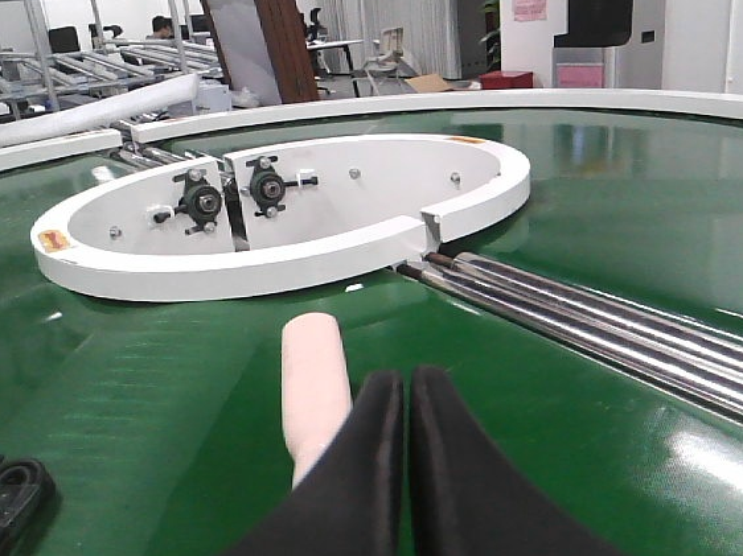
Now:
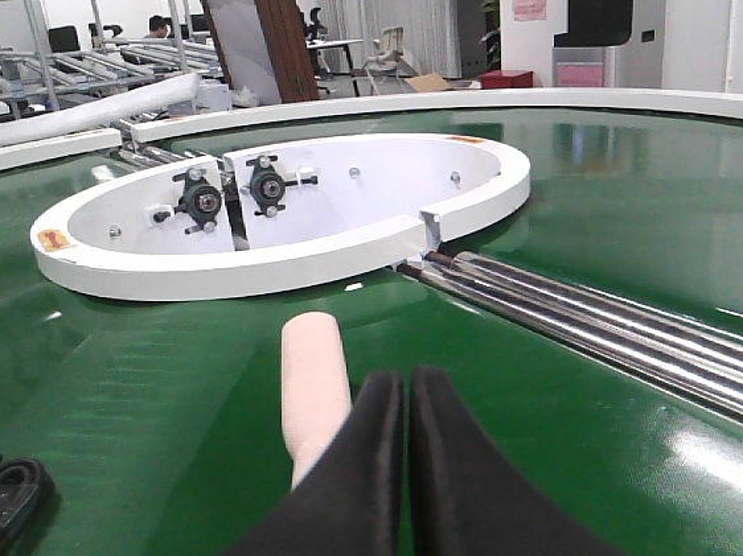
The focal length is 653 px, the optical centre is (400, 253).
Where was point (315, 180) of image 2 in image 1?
[315, 180]
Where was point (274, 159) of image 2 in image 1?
[274, 159]
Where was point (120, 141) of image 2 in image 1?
[121, 142]
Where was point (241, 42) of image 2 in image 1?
[241, 43]
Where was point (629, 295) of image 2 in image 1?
[629, 295]
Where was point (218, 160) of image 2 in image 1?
[218, 161]
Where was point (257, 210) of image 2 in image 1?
[257, 211]
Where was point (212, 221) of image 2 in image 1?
[212, 221]
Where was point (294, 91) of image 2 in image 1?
[294, 92]
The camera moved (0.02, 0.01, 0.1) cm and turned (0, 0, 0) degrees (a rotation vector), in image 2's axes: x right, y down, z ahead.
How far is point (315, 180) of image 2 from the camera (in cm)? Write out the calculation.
In image 1: (315, 180)
Lens distortion: small
Without the rotation = (315, 180) rotated by (0, 0, 0) degrees = (315, 180)
Parallax in x = 315 − 315 = 0 px, too small to triangulate
Depth by eye ≈ 114.5 cm
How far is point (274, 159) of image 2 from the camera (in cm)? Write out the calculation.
In image 1: (274, 159)
Lens distortion: small
Without the rotation = (274, 159) rotated by (0, 0, 0) degrees = (274, 159)
Parallax in x = 274 − 274 = 0 px, too small to triangulate
Depth by eye ≈ 112.6 cm
